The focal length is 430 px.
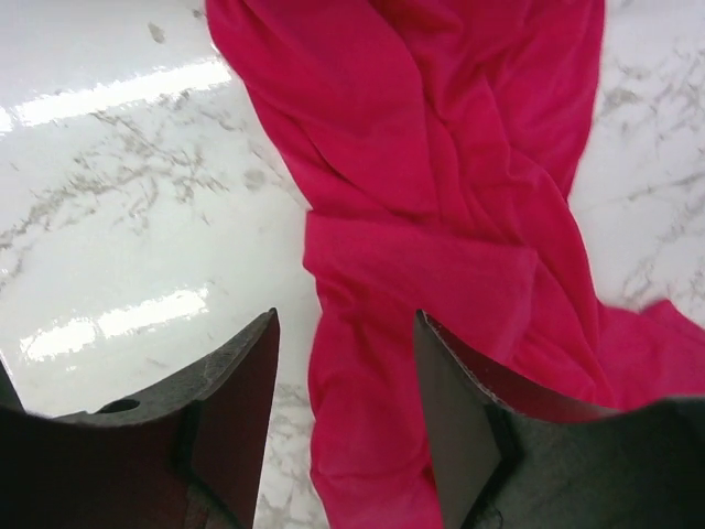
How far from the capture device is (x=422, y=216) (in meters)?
0.27

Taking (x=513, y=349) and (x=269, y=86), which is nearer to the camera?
(x=269, y=86)

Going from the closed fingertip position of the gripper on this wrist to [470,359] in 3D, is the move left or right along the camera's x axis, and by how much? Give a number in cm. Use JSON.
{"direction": "right", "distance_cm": 3.1}

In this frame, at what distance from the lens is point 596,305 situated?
0.31m

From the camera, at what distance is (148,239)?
25.2cm

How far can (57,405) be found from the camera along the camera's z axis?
257 mm

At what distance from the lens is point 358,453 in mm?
267

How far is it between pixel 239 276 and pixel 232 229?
0.03 meters

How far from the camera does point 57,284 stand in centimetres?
24.5

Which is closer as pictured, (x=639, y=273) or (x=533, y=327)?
(x=533, y=327)

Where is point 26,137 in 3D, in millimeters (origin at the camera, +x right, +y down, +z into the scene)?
(-174, -69, 229)

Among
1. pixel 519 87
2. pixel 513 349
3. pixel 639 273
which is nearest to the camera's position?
pixel 519 87

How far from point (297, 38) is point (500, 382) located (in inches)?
8.53

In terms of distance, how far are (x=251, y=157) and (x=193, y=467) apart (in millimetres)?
214

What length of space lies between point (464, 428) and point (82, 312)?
0.804 feet

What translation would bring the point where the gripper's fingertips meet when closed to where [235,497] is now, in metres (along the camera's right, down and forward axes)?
(-0.023, 0.030, -0.056)

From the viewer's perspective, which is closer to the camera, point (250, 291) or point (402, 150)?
point (402, 150)

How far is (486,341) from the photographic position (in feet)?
0.86

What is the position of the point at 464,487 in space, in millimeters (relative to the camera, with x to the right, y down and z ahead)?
(23, 45, 86)

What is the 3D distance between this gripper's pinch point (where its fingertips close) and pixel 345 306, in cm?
12.0

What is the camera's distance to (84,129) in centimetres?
23.5

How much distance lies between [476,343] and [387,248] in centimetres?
7.9

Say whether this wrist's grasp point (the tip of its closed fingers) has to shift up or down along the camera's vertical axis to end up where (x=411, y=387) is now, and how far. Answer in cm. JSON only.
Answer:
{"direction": "down", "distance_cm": 5.4}

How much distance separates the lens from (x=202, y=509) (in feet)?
0.24

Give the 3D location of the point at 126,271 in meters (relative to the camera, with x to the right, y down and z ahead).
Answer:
(-0.132, 0.004, 0.252)

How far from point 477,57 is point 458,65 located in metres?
0.01

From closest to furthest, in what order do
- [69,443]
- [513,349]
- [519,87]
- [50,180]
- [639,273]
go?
1. [69,443]
2. [50,180]
3. [519,87]
4. [513,349]
5. [639,273]
